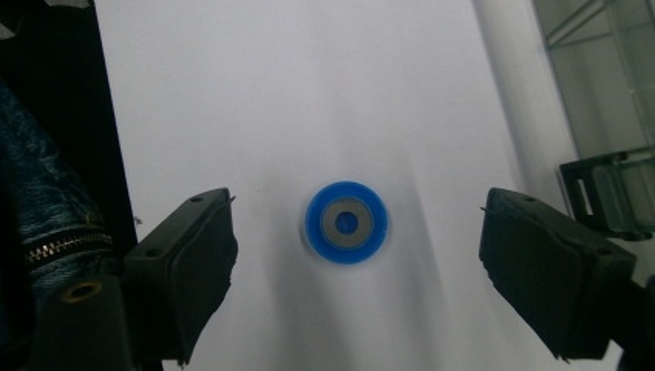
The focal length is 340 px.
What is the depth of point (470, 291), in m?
0.125
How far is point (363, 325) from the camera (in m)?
0.124
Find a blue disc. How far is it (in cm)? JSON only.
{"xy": [346, 221], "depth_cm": 12.1}
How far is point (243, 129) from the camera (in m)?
0.129
